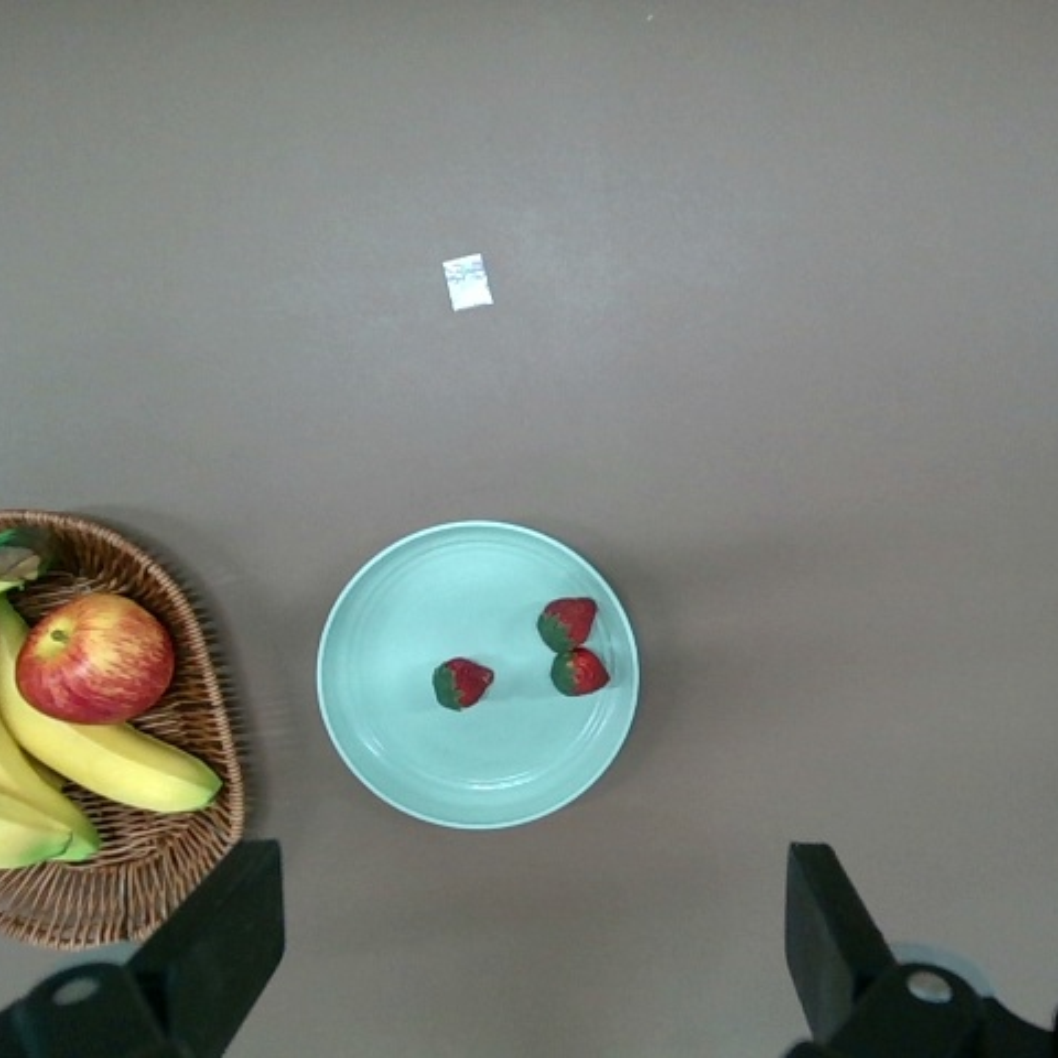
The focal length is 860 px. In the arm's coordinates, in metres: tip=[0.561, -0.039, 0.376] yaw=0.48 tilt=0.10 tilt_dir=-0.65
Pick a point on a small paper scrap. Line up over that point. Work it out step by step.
Small paper scrap: at (466, 278)
Spot straight below the gripper: (547, 535)
Gap right in the image ≈ -0.044 m
Gap up in the image ≈ 0.153 m
Image right, in the arm's axes = (cos(yaw), sin(yaw)) = (cos(0.48), sin(0.48)) = (0.887, 0.462)
Image up, in the arm's axes = (-sin(yaw), cos(yaw)) = (-0.462, 0.887)
Move = gap right × image right + gap up × image up = -0.044 × (0.887, 0.462) + 0.153 × (-0.462, 0.887) = (-0.110, 0.115) m
Target = tip + move = (0.561, -0.039) + (-0.110, 0.115) = (0.451, 0.076) m
Length of the move = √((-0.110)² + 0.115²) = 0.159 m
Lined up already (within 0.02 m)? 0.159 ≥ 0.02, so no
